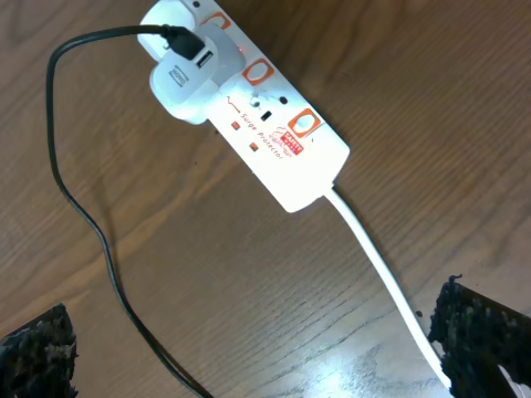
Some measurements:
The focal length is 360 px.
Relative to the camera, the black plug located at column 186, row 44 sits at a depth of 9.7 inches.
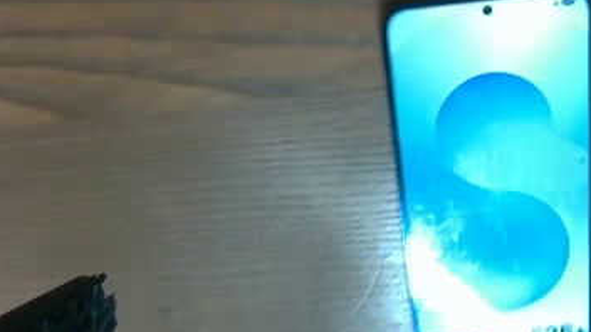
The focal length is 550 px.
Relative to the camera, the phone located at column 486, row 36 sits at a depth of 7.7 inches.
